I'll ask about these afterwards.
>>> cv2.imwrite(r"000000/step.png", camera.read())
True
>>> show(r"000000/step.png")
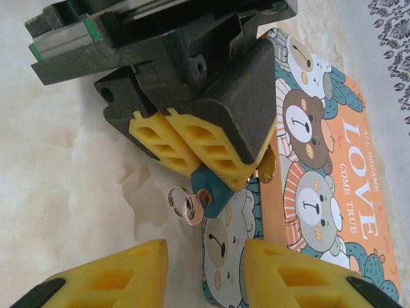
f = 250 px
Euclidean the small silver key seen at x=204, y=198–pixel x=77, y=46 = 3.0 in
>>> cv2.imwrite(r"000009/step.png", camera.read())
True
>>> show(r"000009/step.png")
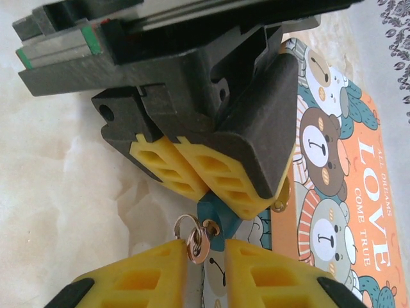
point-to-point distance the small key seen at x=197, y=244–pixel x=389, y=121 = 19.1 in
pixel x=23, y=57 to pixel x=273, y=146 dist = 3.2 in
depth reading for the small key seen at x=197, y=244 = 3.7 in
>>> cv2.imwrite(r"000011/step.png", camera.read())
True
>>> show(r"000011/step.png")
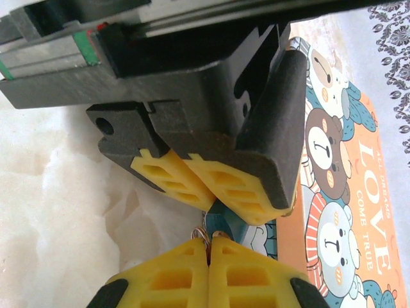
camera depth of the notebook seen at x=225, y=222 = 3.8 in
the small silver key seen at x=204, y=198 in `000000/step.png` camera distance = 4.6 in
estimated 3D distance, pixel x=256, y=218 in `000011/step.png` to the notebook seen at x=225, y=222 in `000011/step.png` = 0.5 in
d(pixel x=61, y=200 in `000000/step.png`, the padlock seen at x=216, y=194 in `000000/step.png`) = 3.2 in
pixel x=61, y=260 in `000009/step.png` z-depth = 4.6 in
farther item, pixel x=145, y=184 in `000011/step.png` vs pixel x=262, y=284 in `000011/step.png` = pixel x=145, y=184 in `000011/step.png`
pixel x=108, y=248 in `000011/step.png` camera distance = 4.8 in
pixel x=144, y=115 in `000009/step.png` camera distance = 2.9 in
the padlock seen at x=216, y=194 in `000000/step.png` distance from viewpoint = 4.7 in
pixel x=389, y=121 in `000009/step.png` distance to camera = 17.2 in
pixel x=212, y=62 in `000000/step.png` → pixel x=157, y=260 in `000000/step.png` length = 2.6 in
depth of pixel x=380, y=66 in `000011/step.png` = 17.0 in
